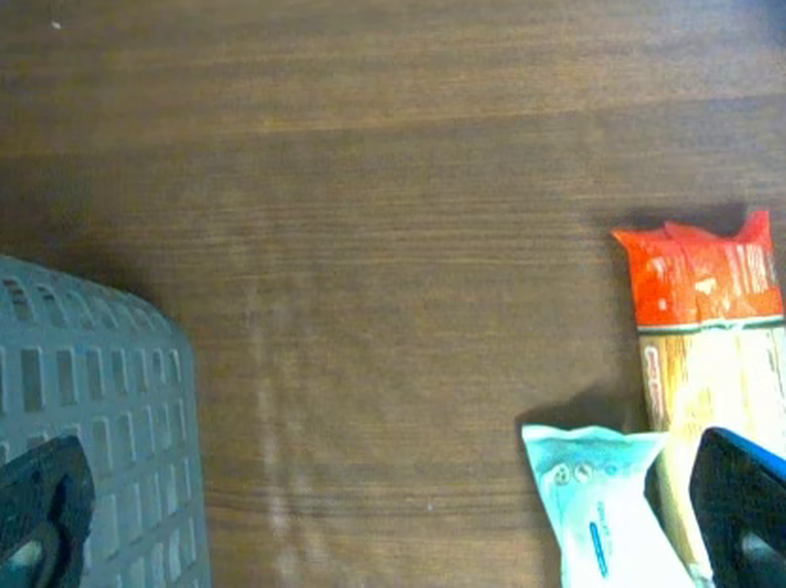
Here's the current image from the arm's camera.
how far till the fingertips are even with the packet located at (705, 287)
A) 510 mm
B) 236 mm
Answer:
B
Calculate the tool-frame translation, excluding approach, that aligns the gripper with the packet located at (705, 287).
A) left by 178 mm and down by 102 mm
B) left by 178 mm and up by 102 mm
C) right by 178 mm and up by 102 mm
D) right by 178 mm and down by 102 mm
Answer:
D
